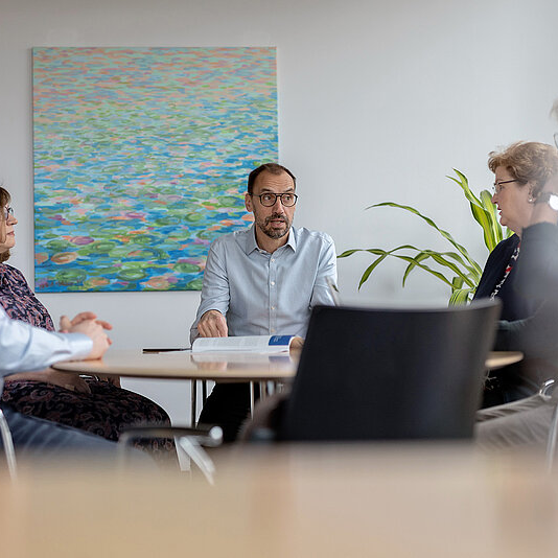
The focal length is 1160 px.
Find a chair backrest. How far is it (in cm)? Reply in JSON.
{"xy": [390, 374], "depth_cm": 247.5}
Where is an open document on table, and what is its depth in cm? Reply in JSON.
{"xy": [248, 344], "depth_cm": 349.9}
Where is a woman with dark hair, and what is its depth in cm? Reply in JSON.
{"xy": [25, 307], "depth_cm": 397.7}
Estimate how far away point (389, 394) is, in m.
2.457
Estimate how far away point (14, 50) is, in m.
5.479
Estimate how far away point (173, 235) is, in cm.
547.5
